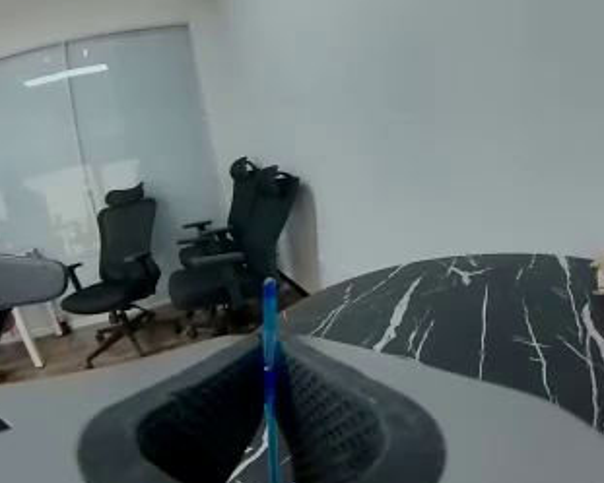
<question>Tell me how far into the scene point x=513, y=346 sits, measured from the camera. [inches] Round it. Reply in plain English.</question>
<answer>In camera coordinates, point x=513, y=346 has a depth of 15 inches.</answer>
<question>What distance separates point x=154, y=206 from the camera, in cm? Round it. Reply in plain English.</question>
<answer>Point x=154, y=206 is at a depth of 204 centimeters.</answer>
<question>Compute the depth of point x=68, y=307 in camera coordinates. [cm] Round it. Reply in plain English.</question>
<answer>The camera is separated from point x=68, y=307 by 149 centimeters.</answer>
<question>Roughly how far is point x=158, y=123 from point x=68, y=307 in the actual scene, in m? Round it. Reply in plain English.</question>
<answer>A string stretched from point x=158, y=123 to point x=68, y=307 would measure 1.59 meters.</answer>
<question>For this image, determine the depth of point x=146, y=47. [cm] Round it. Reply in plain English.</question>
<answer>In this image, the depth of point x=146, y=47 is roughly 195 centimeters.</answer>
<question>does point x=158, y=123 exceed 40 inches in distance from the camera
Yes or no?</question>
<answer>yes</answer>
